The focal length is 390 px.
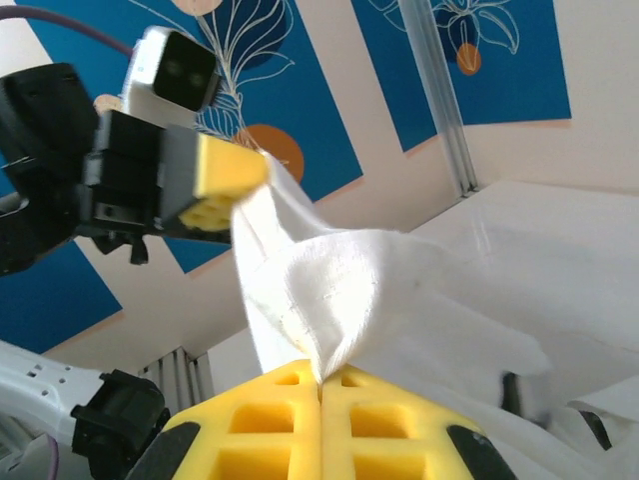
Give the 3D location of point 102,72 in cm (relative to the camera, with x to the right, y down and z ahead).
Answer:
(-33.5, -26.0, 60.5)

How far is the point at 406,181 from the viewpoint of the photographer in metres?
0.875

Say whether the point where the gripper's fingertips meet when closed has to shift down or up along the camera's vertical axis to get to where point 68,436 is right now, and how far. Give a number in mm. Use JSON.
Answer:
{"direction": "down", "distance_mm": 165}

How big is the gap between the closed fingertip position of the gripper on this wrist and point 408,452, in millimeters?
37

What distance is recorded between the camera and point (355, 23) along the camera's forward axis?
75.1cm

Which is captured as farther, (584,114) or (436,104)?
(436,104)

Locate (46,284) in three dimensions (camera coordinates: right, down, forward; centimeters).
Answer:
(-44.9, 7.4, 64.3)

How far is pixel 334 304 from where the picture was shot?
97mm

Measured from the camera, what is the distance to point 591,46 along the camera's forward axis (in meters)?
0.554

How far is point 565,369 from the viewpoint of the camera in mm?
391

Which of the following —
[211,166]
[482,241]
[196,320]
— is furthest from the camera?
[196,320]

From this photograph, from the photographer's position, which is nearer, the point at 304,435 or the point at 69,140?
the point at 304,435

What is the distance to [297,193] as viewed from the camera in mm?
202

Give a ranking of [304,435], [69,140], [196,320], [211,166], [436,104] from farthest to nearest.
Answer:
1. [436,104]
2. [196,320]
3. [69,140]
4. [211,166]
5. [304,435]

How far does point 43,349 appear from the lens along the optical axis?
26.23 inches

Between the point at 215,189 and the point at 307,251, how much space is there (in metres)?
0.113

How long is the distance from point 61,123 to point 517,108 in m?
0.718

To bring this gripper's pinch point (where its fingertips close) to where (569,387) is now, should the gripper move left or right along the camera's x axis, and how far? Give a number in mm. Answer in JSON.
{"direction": "right", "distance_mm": 241}

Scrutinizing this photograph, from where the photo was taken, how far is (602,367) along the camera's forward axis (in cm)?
37.7

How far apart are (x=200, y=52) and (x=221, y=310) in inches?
23.26

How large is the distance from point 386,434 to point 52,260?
2.371 ft

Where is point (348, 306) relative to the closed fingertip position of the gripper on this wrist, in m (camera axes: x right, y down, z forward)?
(0.006, -0.018, 0.001)

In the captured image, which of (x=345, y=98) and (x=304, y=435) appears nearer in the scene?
(x=304, y=435)

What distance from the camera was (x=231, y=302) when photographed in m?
0.774

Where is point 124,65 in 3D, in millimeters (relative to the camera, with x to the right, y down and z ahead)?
(-305, -275, 613)

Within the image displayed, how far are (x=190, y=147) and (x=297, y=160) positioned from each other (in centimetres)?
56.6

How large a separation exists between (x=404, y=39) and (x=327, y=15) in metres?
0.173
